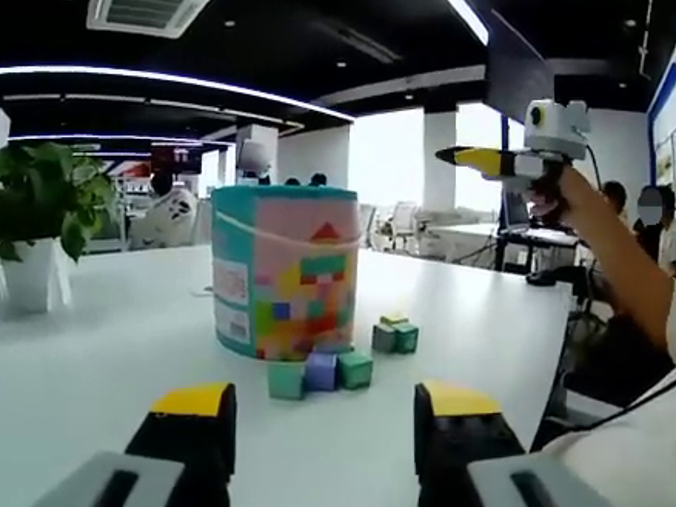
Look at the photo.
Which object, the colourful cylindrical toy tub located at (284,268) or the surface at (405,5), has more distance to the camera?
surface at (405,5)

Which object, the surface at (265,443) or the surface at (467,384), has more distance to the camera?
surface at (467,384)

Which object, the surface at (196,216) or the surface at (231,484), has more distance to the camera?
surface at (196,216)

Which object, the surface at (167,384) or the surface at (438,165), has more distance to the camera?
surface at (438,165)

